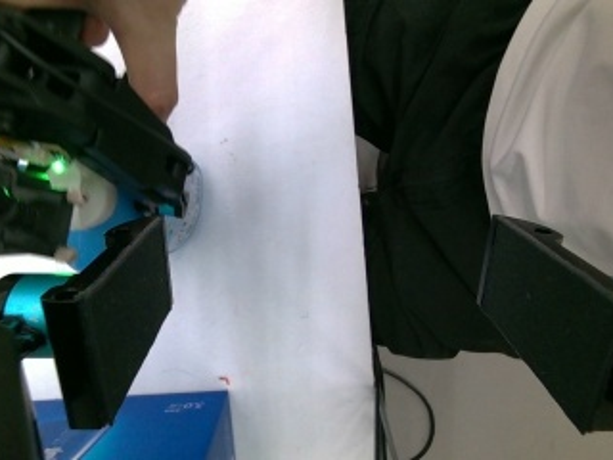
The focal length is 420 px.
In this photo, does the surface at <35, 192> lie less than 11 inches from the point the shot was taken from?
[A] Yes [B] No
A
Does the surface at <332, 405> or the surface at <464, 426> sit farther from the camera?
[A] the surface at <332, 405> [B] the surface at <464, 426>
B
what depth is the surface at <485, 401> at
[A] 28 inches [B] 43 inches [C] 68 inches
B
Distance of the surface at <464, 426> relative to the surface at <374, 298>?
[A] 8 inches [B] 16 inches [C] 71 inches [D] 34 inches
D
